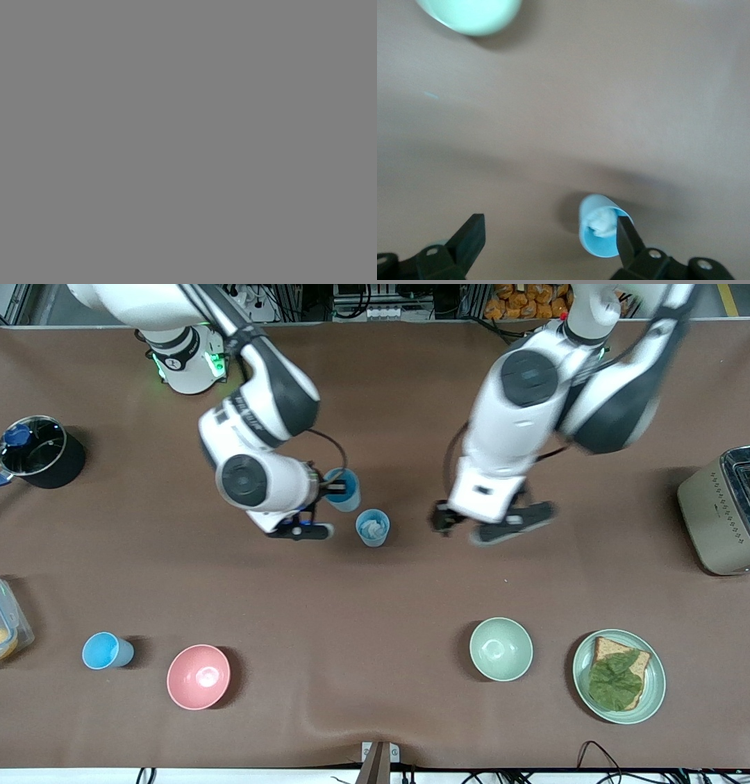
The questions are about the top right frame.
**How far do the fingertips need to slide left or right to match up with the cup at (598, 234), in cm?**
right by 6.0 centimeters

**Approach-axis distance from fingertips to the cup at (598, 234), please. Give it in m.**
0.169 meters

